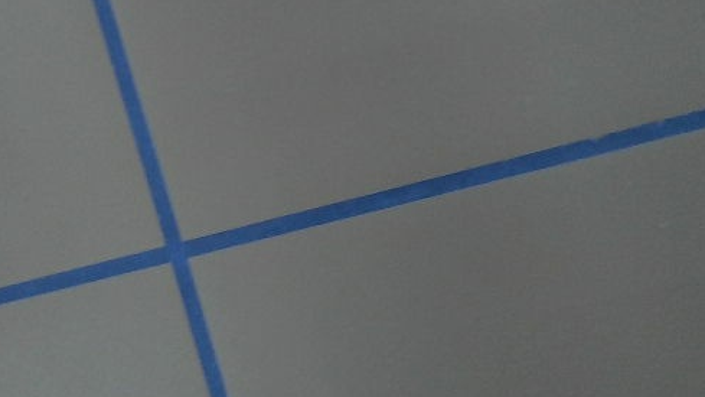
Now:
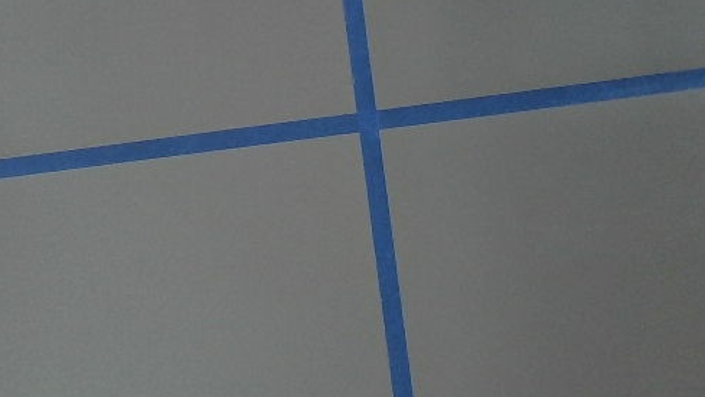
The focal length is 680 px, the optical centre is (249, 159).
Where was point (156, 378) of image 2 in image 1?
out of view
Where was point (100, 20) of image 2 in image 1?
out of view
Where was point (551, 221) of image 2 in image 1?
[447, 260]
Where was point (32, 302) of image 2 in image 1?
out of view
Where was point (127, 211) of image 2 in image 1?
[51, 296]
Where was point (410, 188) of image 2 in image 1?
[308, 244]
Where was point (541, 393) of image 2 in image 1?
out of view
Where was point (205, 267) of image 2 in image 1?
[129, 340]
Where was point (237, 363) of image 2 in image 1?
out of view
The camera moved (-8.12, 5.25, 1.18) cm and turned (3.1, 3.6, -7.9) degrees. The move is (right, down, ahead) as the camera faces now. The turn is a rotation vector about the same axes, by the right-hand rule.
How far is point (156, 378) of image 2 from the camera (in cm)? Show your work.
Match in image 1: out of view, so can't triangulate
Estimated depth ≈ 35.6 cm
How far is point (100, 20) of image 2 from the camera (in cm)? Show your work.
Match in image 1: out of view, so can't triangulate
Estimated depth ≈ 35.9 cm
